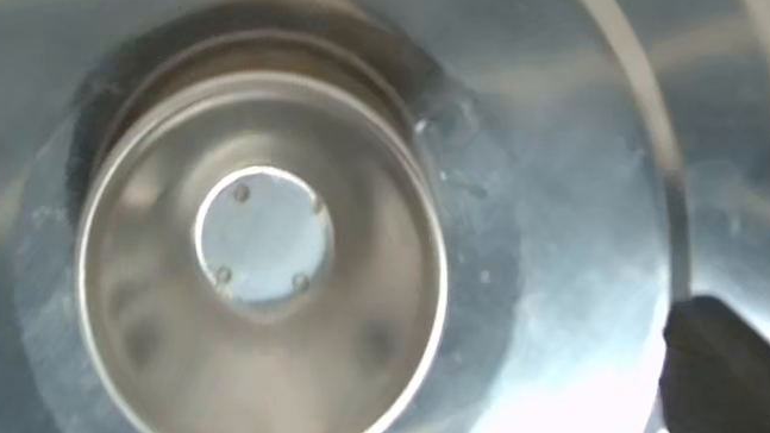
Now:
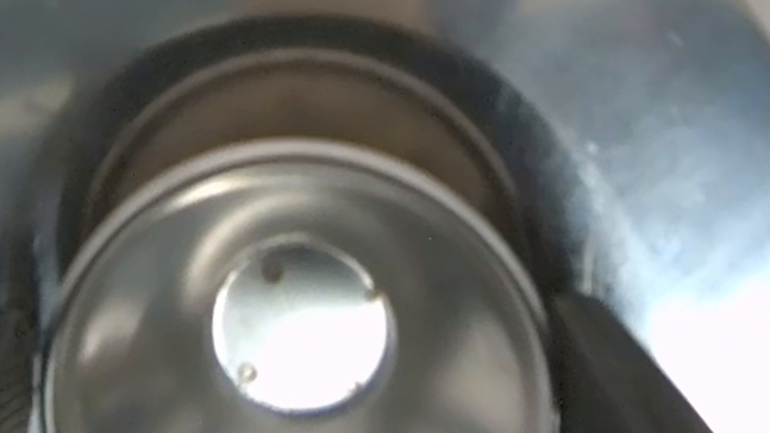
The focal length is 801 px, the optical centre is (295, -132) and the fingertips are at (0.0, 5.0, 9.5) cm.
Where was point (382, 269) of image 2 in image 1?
[323, 187]
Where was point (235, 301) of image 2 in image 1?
[213, 216]
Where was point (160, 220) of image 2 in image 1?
[160, 138]
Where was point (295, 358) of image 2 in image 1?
[259, 263]
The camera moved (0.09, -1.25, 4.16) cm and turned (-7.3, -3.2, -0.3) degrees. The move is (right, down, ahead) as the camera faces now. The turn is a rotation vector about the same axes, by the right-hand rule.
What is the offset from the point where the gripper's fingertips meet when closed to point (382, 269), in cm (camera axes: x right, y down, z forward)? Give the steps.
Match in image 1: (323, 187)
Lens distortion: small
With the camera's turn undone = (323, 187) rotated by (7.3, 3.2, 0.3) degrees = (365, 75)
Parallax in y = 75 - 269 = -194 px
Pixels from centre = 75 - (-132) = 207 px
Depth = (focal length * move down - pixels from centre * move ahead) / parallax = (801 * (-1.25) - 207 * 4.16) / (-194) = (-1001.25 - 861.12) / (-194) = -1862.37 / (-194) = 9.6 cm
Right of the camera ~ 1.0 cm
Down from the camera ~ 4.5 cm
Offset = (right, down, depth) - fingertips = (1.0, 4.5, 9.6) - (0.0, 5.0, 9.5) = (1.0, -0.5, 0.1) cm
Is that point where the fingertips would close? yes
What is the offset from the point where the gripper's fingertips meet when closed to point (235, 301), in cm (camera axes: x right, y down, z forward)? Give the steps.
Match in image 1: (213, 216)
Lens distortion: small
With the camera's turn undone = (213, 216) rotated by (7.3, 3.2, 0.3) degrees = (259, 99)
Parallax in y = 99 - 301 = -202 px
Pixels from centre = 99 - (-132) = 231 px
Depth = (focal length * move down - pixels from centre * move ahead) / parallax = (801 * (-1.25) - 231 * 4.16) / (-202) = (-1001.25 - 960.96) / (-202) = -1962.21 / (-202) = 9.7 cm
Right of the camera ~ -0.7 cm
Down from the camera ~ 4.9 cm
Offset = (right, down, depth) - fingertips = (-0.7, 4.9, 9.7) - (0.0, 5.0, 9.5) = (-0.7, -0.1, 0.2) cm
Is that point where the fingertips would close? yes
